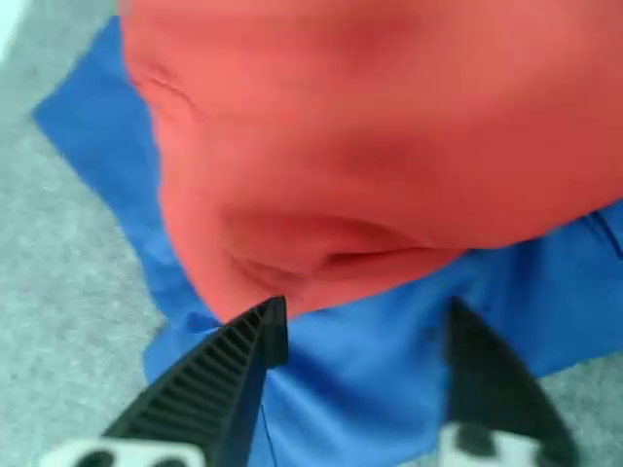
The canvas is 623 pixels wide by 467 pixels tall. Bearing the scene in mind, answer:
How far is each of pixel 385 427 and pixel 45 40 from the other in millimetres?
304

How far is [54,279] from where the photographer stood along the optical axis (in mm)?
286

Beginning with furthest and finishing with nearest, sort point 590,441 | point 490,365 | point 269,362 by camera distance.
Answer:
point 590,441 > point 269,362 > point 490,365

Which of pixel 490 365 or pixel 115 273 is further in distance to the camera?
pixel 115 273

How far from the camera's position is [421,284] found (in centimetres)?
17.3

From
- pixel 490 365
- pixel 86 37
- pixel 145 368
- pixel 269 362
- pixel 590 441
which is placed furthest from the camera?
pixel 86 37

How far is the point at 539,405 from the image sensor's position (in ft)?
0.277

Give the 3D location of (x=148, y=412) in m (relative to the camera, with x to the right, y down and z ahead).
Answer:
(-0.032, 0.035, 0.087)

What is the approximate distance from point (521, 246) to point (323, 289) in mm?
78

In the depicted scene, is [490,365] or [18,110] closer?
[490,365]

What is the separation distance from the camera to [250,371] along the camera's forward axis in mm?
103

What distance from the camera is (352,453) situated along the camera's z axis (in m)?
0.181

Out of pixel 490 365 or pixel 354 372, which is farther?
pixel 354 372

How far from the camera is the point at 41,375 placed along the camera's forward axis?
0.294m

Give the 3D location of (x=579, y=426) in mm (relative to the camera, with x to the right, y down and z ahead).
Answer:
(115, 82, 187)

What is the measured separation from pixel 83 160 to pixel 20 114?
0.068 meters

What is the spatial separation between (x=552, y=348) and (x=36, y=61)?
0.333m

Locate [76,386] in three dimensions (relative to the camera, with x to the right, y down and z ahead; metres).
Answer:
(-0.150, 0.098, 0.283)

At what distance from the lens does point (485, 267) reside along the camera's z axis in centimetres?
16.8

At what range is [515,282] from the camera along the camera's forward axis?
0.555 ft

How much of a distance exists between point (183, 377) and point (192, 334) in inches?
5.55

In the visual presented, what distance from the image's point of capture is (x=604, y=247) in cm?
16.0

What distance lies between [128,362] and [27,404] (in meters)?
0.096
